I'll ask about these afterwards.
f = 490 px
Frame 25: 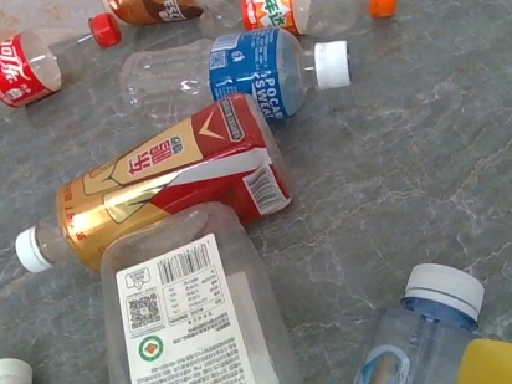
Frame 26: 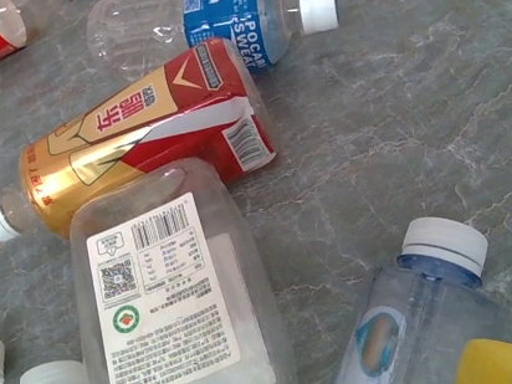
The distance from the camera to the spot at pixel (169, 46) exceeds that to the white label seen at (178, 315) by 0.089 m.
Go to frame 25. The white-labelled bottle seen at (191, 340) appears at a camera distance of 0.235 m.
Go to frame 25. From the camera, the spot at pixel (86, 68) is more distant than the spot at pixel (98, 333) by 0.164 m.
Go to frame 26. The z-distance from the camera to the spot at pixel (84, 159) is 0.254 m.
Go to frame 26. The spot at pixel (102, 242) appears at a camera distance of 0.237 m.
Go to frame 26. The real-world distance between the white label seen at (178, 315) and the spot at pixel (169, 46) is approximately 0.172 m.
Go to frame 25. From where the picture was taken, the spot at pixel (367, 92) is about 0.351 m away.
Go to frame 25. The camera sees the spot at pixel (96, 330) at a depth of 0.313 m.
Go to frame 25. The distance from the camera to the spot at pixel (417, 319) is 0.254 m.
